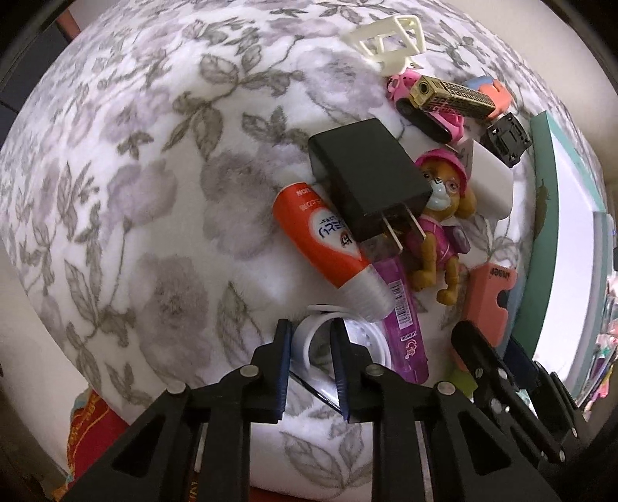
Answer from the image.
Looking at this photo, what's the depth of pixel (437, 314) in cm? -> 13.1
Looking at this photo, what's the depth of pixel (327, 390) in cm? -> 10.6
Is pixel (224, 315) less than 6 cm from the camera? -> No
